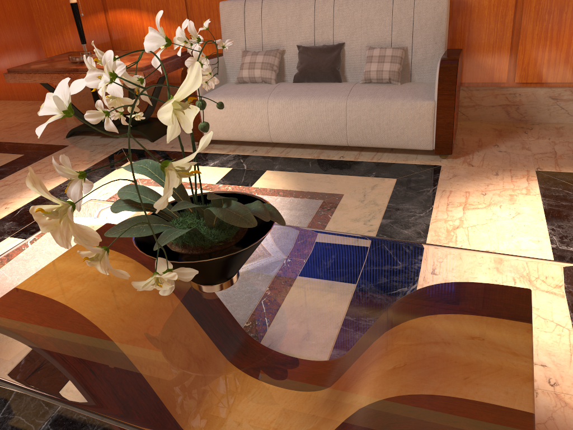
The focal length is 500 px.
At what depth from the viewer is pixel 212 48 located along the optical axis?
13.2ft

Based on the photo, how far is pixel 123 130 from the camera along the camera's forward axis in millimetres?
3826

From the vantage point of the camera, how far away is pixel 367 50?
10.6 ft

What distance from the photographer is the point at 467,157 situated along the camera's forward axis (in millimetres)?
3011

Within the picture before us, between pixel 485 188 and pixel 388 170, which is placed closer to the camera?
pixel 485 188

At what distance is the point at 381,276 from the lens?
46.4 inches

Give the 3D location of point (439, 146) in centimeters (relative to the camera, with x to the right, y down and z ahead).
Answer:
(91, -29, 296)

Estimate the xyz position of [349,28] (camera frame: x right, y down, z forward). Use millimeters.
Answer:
(416, -1103, 3280)

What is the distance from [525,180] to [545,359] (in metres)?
1.97

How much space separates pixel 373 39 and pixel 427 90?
523 mm

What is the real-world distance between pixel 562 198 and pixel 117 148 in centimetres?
294

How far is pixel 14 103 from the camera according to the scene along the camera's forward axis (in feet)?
17.7

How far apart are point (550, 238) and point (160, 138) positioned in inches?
110

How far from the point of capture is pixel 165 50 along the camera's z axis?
12.8 feet

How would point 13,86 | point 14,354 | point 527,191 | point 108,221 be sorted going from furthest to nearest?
point 13,86 > point 527,191 > point 108,221 > point 14,354

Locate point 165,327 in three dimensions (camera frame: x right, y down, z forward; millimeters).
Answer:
(-262, 288, 1079)

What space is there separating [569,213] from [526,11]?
152 cm

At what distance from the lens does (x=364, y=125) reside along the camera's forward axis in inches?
120

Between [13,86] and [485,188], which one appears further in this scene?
[13,86]

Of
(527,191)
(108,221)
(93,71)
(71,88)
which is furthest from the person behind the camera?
(527,191)

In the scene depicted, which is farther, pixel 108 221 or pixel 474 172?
pixel 474 172

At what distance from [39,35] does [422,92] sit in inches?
141

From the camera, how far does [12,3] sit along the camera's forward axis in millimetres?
4938
